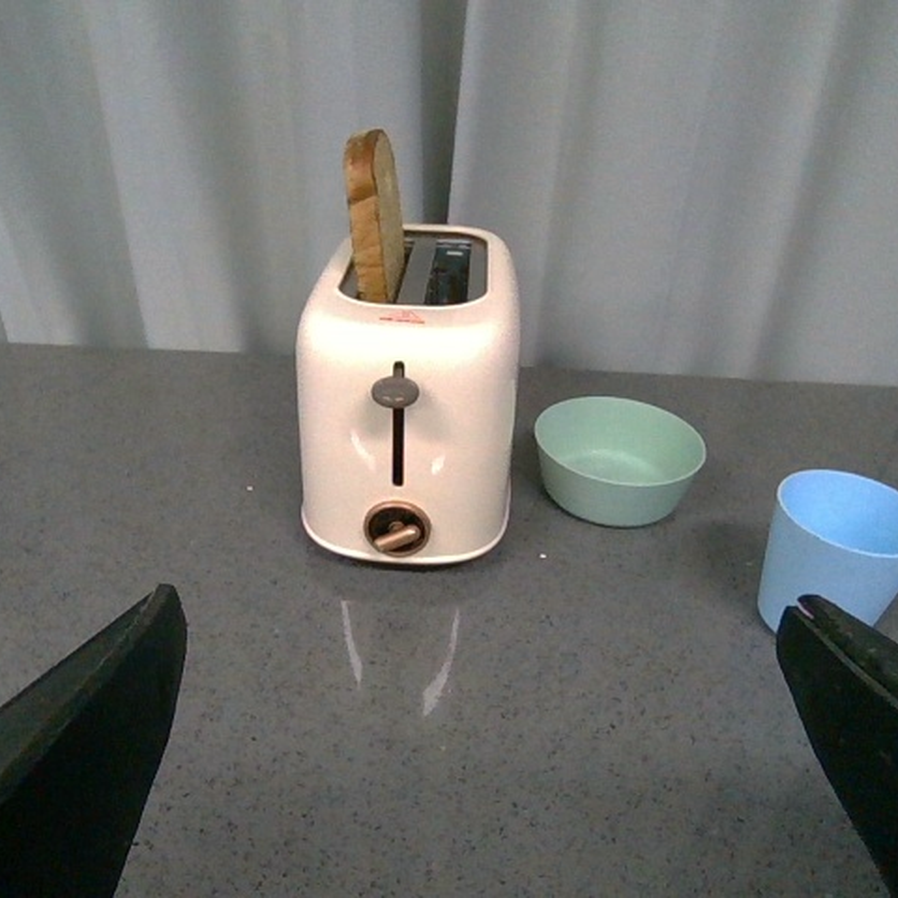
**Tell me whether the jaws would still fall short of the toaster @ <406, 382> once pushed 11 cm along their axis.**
Yes

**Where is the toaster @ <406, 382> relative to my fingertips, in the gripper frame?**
Left 0.9 cm, then down 8.4 cm, then forward 26.5 cm

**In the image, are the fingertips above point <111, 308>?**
No

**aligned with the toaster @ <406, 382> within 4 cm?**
No

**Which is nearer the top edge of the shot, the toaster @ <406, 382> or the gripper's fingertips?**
The toaster @ <406, 382>

